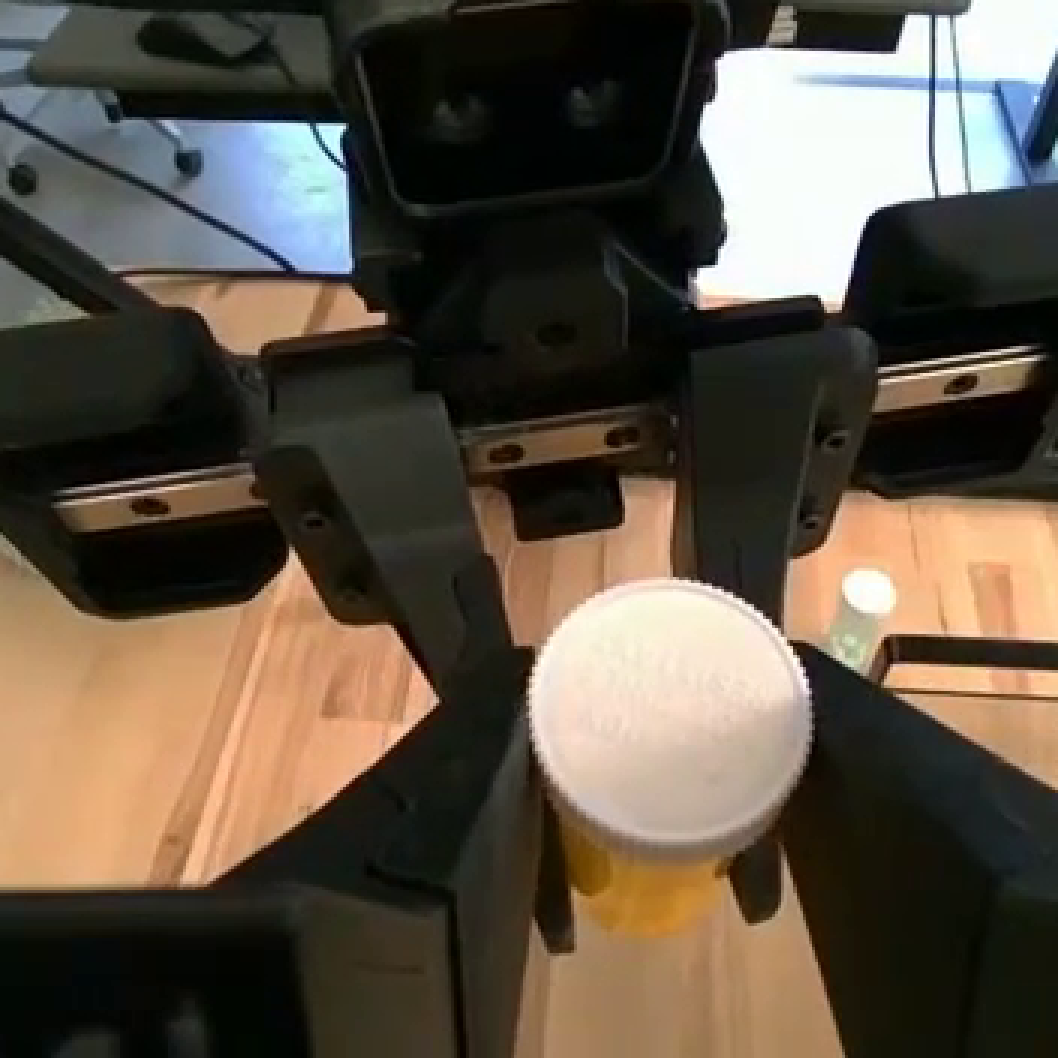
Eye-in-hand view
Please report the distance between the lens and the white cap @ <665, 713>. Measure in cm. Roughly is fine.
9cm
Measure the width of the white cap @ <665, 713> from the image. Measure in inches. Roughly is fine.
1in
